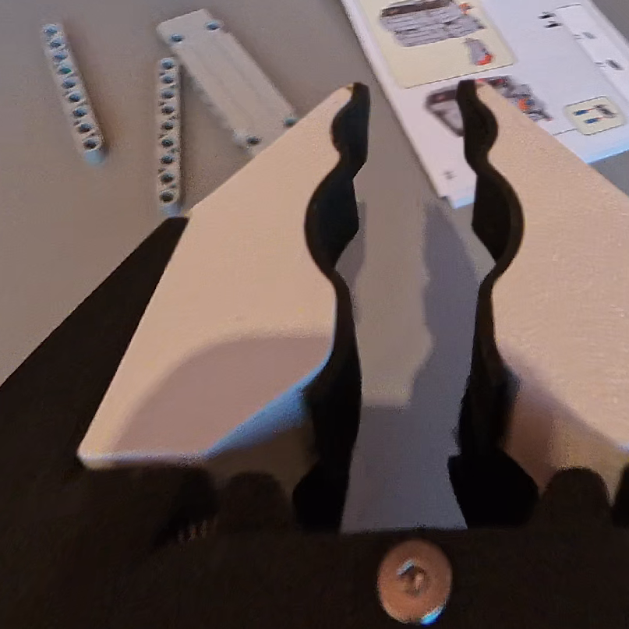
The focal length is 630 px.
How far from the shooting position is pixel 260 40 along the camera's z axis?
0.27m

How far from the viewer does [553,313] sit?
0.08 metres

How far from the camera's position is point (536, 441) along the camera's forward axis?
0.07 metres

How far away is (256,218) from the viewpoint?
0.10 metres

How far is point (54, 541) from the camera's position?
69 mm

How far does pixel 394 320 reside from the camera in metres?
0.21

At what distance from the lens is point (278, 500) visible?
0.220 ft

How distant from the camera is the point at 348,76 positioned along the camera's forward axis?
25.6cm

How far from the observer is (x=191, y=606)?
0.194 ft
